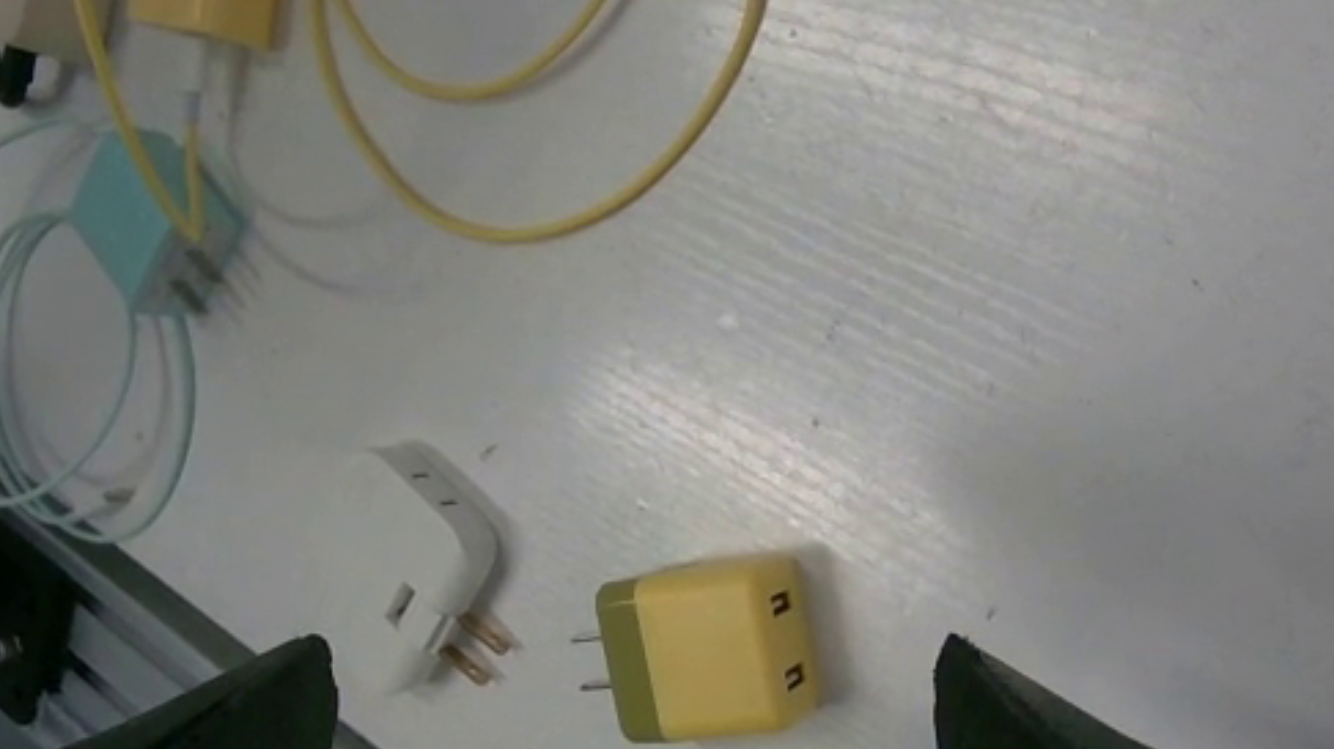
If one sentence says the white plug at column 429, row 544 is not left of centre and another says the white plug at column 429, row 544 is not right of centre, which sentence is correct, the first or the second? The second
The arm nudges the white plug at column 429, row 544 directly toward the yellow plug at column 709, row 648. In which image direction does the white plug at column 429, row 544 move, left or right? Right
